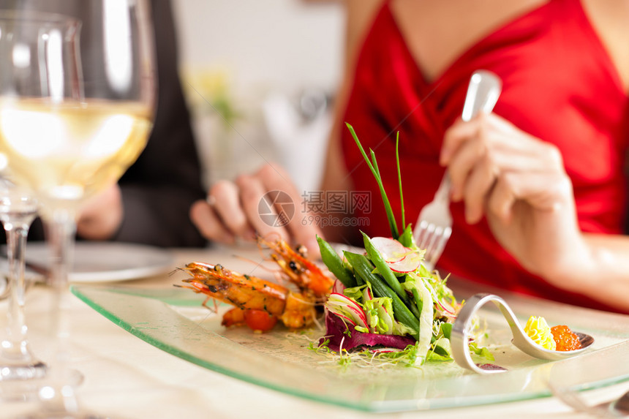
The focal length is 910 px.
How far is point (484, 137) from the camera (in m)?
0.97
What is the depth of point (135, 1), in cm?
59.5
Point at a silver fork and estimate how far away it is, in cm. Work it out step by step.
Position in the image: (440, 205)
Opposite edges: (424, 259), (488, 72)
Span in pixels = √((488 - 424)² + (259 - 72)²) = 198 px
True span ≈ 19.3 cm
Distance from the camera = focal length · true span / span in pixels = 910 · 19.3 / 198 = 88.7 cm
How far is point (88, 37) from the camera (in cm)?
57.9
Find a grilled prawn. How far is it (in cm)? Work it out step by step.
Position in the image: (250, 295)
Opposite edges: (184, 269), (314, 314)
Span in pixels = √((314 - 184)² + (314 - 269)²) = 138 px
True span ≈ 10.9 cm
Distance from the camera = focal length · true span / span in pixels = 910 · 10.9 / 138 = 71.9 cm
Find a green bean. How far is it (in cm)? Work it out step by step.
Position in the image: (388, 273)
Opposite edges: (360, 232), (418, 318)
Span in pixels = √((418 - 360)² + (318 - 232)²) = 104 px
True span ≈ 7.8 cm
Distance from the camera = focal length · true span / span in pixels = 910 · 7.8 / 104 = 68.2 cm
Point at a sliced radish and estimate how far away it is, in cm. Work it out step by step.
Position in the image: (347, 308)
Opposite edges: (328, 297), (366, 322)
Span in pixels = √((366 - 328)² + (322 - 297)²) = 45 px
True span ≈ 3.4 cm
Distance from the camera = focal length · true span / span in pixels = 910 · 3.4 / 45 = 68.8 cm
